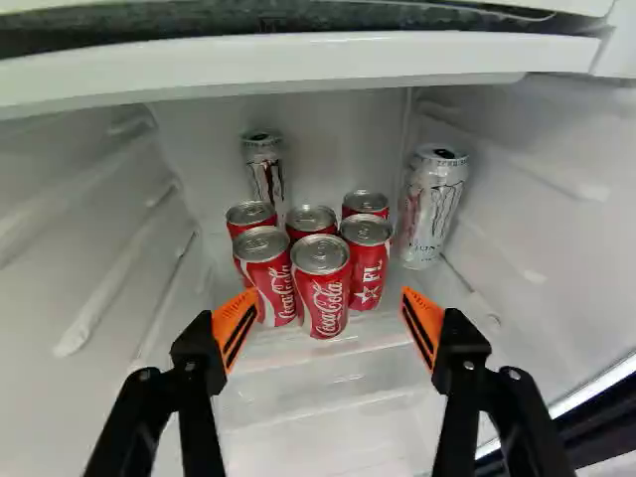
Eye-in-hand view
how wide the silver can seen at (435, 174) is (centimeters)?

About 6.1 centimeters across.

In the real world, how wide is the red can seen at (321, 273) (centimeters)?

4.6 centimeters

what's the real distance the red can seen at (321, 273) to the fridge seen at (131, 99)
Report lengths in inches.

About 6.0 inches, straight-line.

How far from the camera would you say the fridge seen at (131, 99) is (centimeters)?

The fridge seen at (131, 99) sits about 11.6 centimeters away.

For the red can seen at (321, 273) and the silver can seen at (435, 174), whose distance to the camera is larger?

The silver can is the farther one.

